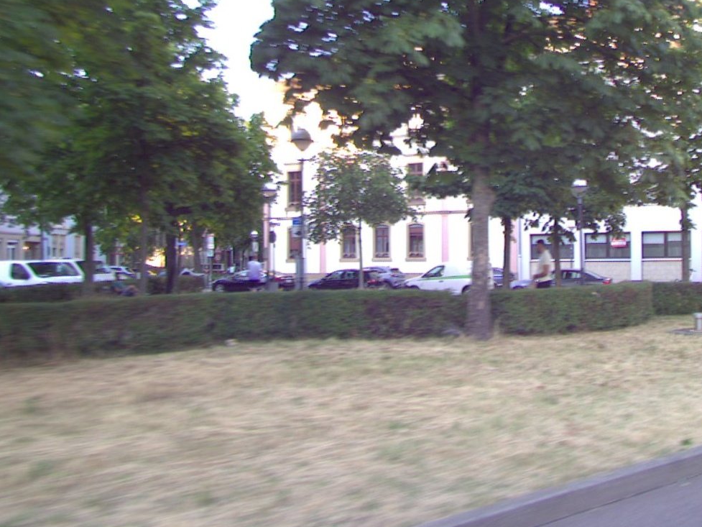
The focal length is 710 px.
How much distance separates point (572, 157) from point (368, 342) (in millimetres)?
4279

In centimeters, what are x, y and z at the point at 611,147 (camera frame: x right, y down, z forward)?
(404, -172, 1066)

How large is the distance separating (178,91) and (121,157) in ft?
7.06

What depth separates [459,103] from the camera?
492 inches

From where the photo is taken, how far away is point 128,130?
17.9 meters

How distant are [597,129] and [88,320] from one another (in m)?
7.63

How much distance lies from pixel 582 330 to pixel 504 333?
1648mm

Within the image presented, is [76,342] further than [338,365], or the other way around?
[76,342]

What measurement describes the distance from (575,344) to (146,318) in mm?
6132

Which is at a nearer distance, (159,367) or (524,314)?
(159,367)

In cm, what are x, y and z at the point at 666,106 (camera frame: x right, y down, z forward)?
(478, -229, 1034)

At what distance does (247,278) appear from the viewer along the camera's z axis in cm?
2641

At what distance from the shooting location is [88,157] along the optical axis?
1869cm

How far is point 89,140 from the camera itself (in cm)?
1868

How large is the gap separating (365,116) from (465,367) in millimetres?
3481

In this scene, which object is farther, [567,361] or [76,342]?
[76,342]

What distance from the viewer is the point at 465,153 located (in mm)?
10905

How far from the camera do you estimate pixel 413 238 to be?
4540cm

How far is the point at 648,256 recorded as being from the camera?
37.5 meters

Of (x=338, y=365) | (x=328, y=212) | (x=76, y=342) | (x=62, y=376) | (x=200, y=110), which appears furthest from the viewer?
(x=328, y=212)

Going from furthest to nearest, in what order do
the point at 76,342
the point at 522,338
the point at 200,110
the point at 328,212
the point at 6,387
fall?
1. the point at 328,212
2. the point at 200,110
3. the point at 522,338
4. the point at 76,342
5. the point at 6,387

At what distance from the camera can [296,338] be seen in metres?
11.0

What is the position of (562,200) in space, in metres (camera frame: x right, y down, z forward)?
(7.58, -2.18, 24.90)
